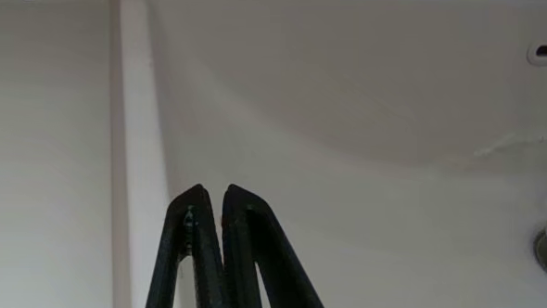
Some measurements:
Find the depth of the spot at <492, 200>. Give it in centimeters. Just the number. 42
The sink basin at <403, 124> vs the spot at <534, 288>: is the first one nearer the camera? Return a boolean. False
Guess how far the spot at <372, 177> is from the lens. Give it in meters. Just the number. 0.42
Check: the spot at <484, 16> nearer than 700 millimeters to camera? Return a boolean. True
